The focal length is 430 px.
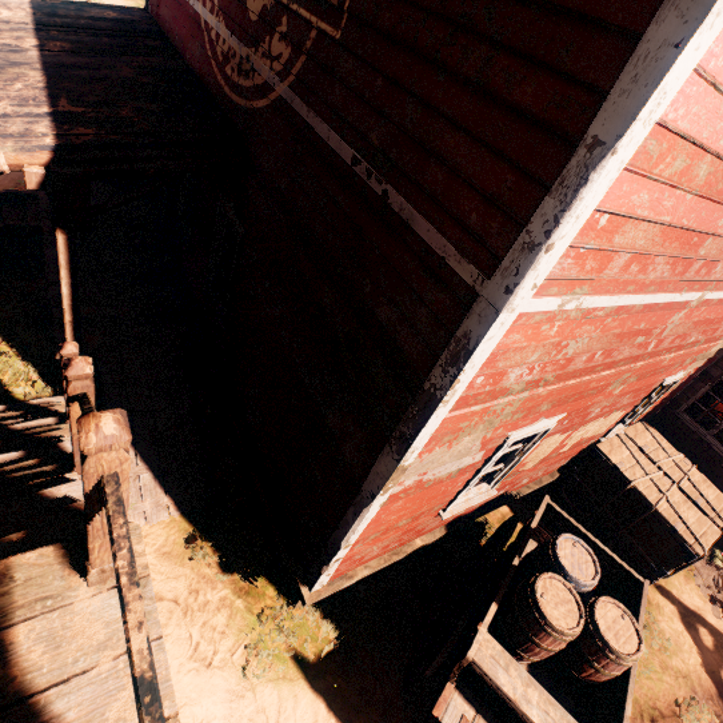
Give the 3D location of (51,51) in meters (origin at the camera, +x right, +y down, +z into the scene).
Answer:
(-4.21, -4.25, 5.92)

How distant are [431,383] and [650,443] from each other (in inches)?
285

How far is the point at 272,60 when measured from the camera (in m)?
4.25

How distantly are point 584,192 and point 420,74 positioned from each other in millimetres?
1434

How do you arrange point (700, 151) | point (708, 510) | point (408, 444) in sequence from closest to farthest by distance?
point (700, 151)
point (408, 444)
point (708, 510)

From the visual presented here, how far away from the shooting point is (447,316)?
266 centimetres

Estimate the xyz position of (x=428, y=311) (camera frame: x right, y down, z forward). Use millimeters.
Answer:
(459, -338, 2811)

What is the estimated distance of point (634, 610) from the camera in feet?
17.7

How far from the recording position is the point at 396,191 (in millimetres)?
2917

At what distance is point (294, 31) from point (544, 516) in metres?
6.70

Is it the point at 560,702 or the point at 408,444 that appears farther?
the point at 560,702

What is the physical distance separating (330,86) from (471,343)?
8.35ft

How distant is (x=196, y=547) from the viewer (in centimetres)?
573

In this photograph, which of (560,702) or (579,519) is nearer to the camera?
(560,702)

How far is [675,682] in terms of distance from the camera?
6.56 m

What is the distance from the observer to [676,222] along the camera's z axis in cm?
260

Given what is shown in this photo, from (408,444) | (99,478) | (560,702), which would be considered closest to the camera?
(99,478)

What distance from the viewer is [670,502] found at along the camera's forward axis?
673 cm

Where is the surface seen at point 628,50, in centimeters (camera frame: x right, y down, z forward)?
(111, -129, 166)

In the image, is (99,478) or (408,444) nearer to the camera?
(99,478)

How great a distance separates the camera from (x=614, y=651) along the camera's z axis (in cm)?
440

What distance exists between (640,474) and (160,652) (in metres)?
7.57

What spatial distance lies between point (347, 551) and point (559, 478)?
5.29 metres
